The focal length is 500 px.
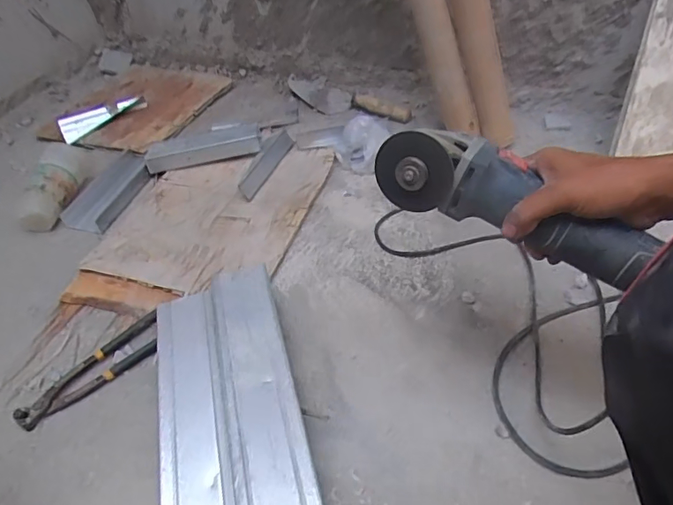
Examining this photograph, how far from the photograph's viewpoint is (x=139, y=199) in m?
0.923

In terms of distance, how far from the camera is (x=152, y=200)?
35.67 inches

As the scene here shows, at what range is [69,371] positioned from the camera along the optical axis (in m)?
0.677

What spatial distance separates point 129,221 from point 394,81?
2.087ft

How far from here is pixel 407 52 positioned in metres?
1.067

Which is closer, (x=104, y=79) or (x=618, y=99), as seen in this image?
(x=618, y=99)

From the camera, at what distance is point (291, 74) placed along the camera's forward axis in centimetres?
122.5

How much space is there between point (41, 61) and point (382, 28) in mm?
841

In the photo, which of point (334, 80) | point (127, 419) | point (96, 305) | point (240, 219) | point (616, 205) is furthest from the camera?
point (334, 80)

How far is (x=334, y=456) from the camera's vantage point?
562 millimetres

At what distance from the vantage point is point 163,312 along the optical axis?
0.688m

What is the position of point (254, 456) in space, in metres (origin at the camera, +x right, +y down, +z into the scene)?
(-0.078, 0.194, 0.481)

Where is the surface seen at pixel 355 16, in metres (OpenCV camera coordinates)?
(0.041, -0.502, 1.059)

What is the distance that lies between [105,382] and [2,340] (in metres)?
0.189

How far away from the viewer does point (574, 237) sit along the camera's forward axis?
0.416 metres

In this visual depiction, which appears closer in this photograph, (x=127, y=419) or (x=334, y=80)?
(x=127, y=419)

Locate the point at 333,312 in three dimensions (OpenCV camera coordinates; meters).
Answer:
(-0.004, 0.083, 0.704)

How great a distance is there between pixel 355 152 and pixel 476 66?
32.3 cm

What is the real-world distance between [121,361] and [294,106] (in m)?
0.654

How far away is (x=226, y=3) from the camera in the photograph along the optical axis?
1182 millimetres

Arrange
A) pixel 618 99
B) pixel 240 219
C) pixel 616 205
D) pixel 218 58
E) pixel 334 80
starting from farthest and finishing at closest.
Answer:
pixel 218 58 > pixel 334 80 > pixel 618 99 > pixel 240 219 > pixel 616 205

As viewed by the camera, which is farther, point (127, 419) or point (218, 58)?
point (218, 58)

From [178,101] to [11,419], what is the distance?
0.757 metres
